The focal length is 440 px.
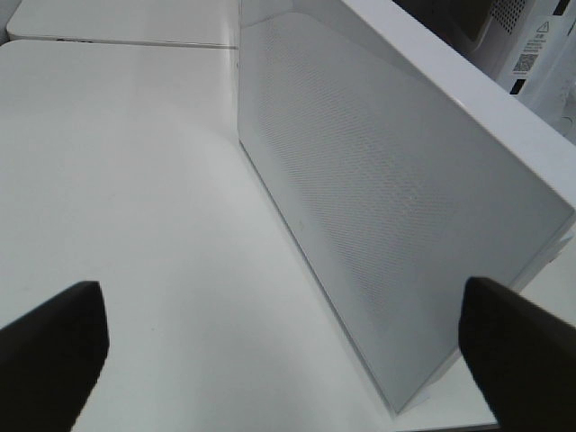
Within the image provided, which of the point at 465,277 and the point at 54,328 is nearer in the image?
the point at 54,328

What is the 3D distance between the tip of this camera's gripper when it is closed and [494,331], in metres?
0.051

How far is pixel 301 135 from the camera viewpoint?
1.155 ft

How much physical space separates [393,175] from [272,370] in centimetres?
19.0

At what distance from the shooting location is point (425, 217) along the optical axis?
23.8 cm

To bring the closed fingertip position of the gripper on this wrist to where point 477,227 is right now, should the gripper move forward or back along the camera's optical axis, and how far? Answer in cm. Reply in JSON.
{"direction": "forward", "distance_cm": 8.6}

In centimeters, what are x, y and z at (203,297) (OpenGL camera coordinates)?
(-7.2, -8.8, -38.7)

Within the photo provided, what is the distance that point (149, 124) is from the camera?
0.533 m

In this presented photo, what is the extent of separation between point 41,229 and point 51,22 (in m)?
0.399

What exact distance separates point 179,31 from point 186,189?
0.327 meters

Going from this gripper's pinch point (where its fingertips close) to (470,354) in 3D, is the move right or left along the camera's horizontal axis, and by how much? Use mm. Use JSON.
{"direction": "right", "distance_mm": 48}

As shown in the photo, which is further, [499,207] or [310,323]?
[310,323]

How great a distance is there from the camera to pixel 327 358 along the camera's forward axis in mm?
358

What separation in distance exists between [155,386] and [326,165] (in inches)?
8.24

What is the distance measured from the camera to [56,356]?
0.096m

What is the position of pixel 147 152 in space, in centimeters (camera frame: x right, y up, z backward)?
(-15.7, 4.9, -50.1)

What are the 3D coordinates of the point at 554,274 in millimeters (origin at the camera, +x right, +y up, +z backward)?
(256, -75, -427)

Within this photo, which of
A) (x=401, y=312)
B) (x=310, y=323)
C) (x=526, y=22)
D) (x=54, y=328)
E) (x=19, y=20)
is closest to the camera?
(x=54, y=328)

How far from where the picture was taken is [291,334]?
37.0 centimetres

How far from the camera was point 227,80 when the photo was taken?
1.981ft

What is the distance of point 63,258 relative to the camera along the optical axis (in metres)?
0.404

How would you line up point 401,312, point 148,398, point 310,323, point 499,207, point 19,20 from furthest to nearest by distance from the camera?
point 19,20, point 310,323, point 148,398, point 401,312, point 499,207

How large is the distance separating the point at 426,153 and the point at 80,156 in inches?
15.74

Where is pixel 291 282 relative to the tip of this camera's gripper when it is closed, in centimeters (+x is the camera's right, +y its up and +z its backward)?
(0.4, -4.6, -28.2)

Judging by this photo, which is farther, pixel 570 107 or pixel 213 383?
pixel 570 107

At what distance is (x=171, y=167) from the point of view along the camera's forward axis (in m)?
0.488

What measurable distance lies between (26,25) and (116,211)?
0.408 metres
